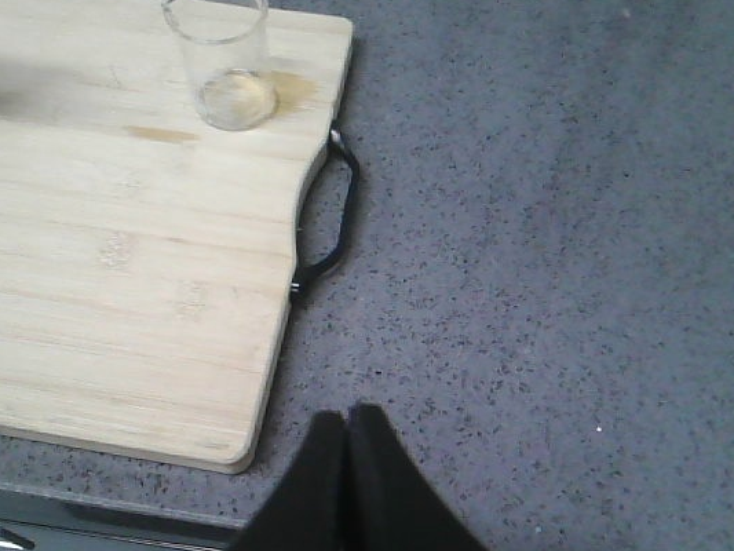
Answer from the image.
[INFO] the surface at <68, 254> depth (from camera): 31.6 centimetres
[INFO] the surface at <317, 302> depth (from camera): 32.7 centimetres
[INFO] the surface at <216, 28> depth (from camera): 34.0 centimetres
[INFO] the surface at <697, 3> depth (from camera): 45.7 centimetres
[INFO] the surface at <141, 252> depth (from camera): 31.8 centimetres
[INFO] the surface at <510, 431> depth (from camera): 29.7 centimetres
